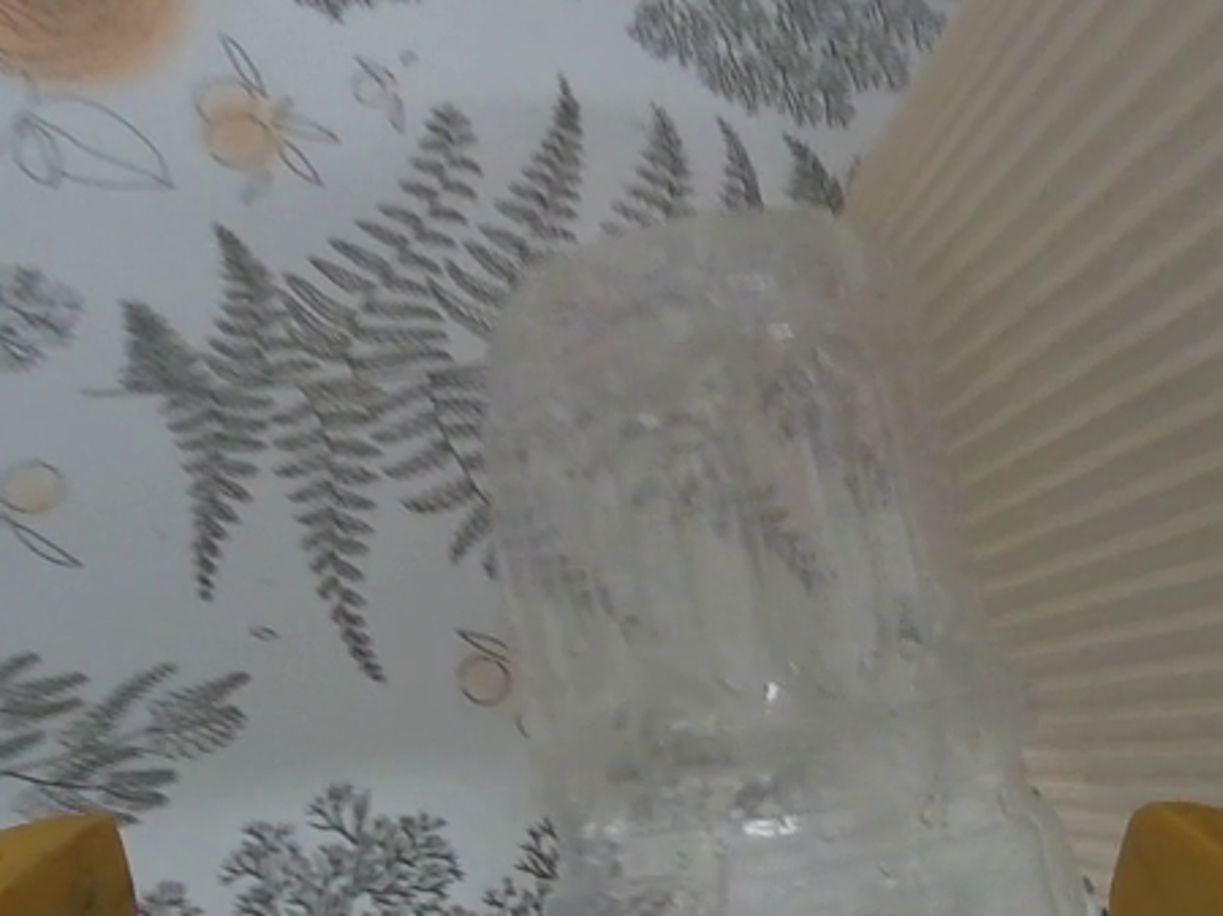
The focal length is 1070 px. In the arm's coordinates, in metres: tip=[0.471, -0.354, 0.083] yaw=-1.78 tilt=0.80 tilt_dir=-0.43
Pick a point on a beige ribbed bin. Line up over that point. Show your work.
Beige ribbed bin: pixel (1170, 180)
Spot straight below the gripper: (523, 853)
Error right in the image ≈ 0.050 m
Error up in the image ≈ 0.062 m
Image right, in the arm's axes = (cos(yaw), sin(yaw)) = (cos(-1.78), sin(-1.78)) = (-0.208, -0.978)
Image up, in the arm's axes = (-sin(yaw), cos(yaw)) = (0.978, -0.208)
Move = error right × image right + error up × image up = 0.050 × (-0.208, -0.978) + 0.062 × (0.978, -0.208) = (0.050, -0.062) m
Goal = tip + move = (0.471, -0.354) + (0.050, -0.062) = (0.521, -0.416) m
Distance to move = √(0.050² + (-0.062)²) = 0.080 m
Lined up already (within 0.02 m)? 0.080 ≥ 0.02, so no
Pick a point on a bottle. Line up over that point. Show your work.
Bottle: pixel (819, 898)
Spot straight below the gripper: (523, 853)
Error right in the image ≈ 0.044 m
Error up in the image ≈ -0.007 m
Image right, in the arm's axes = (cos(yaw), sin(yaw)) = (cos(-1.78), sin(-1.78)) = (-0.208, -0.978)
Image up, in the arm's axes = (-sin(yaw), cos(yaw)) = (0.978, -0.208)
Move = error right × image right + error up × image up = 0.044 × (-0.208, -0.978) + (-0.007) × (0.978, -0.208) = (-0.016, -0.042) m
Goal = tip + move = (0.471, -0.354) + (-0.016, -0.042) = (0.455, -0.396) m
Distance to move = √((-0.016)² + (-0.042)²) = 0.045 m
Lined up already (within 0.02 m)? 0.045 ≥ 0.02, so no
